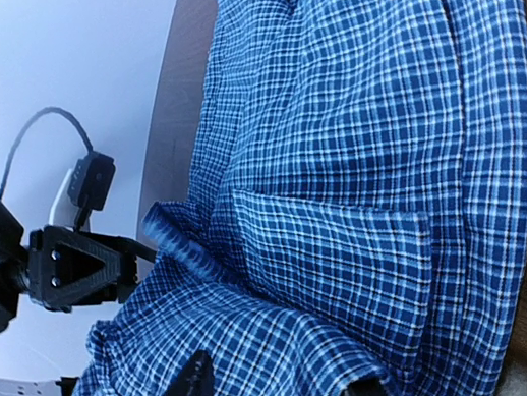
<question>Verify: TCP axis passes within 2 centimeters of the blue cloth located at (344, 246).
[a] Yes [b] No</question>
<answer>[b]</answer>
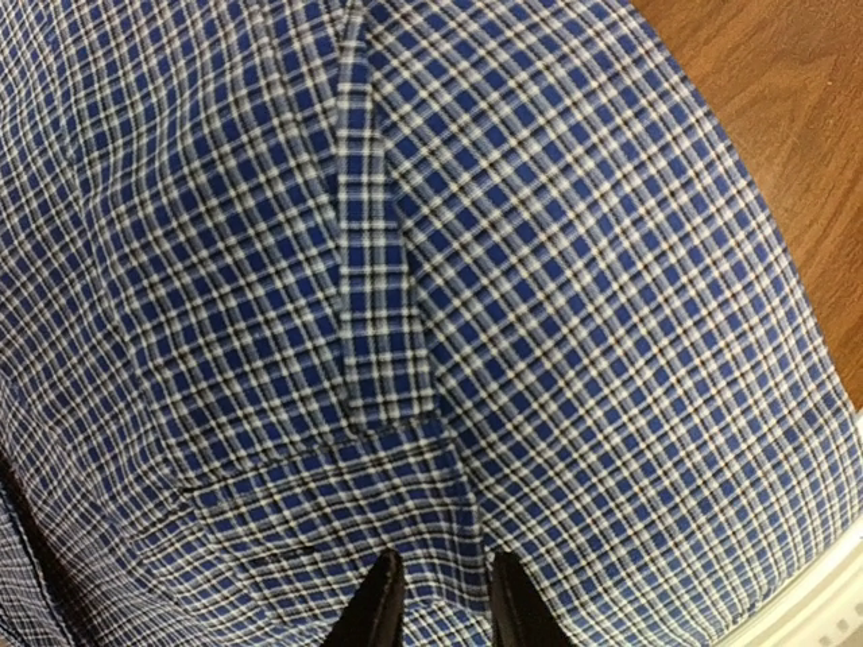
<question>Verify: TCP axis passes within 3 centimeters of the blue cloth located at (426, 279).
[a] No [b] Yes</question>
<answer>[a]</answer>
